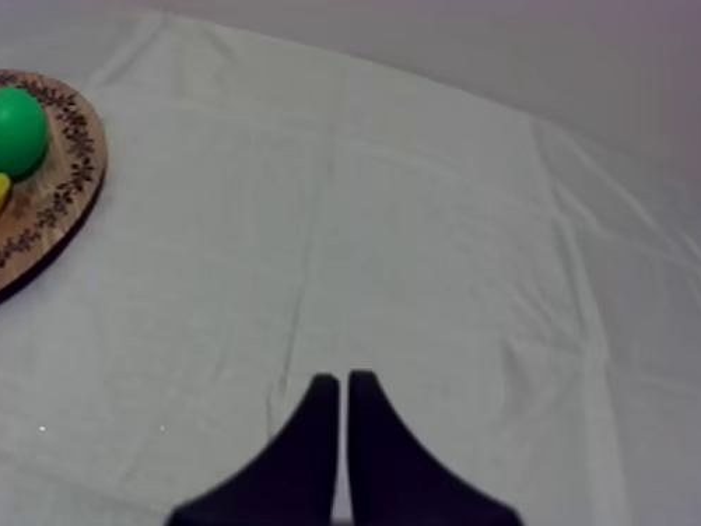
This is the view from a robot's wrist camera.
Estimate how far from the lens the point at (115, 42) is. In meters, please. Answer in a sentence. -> The camera is separated from the point at (115, 42) by 0.529 m.
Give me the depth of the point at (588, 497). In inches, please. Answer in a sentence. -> The point at (588, 497) has a depth from the camera of 11.0 in.
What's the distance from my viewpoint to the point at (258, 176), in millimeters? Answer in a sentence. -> Along the camera's viewing axis, the point at (258, 176) is 422 mm out.
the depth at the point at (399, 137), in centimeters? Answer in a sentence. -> The point at (399, 137) has a depth from the camera of 51.1 cm.
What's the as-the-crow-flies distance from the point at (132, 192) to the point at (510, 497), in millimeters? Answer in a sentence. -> distance from the point at (132, 192) to the point at (510, 497) is roughly 329 mm
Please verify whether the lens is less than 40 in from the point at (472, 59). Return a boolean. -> true
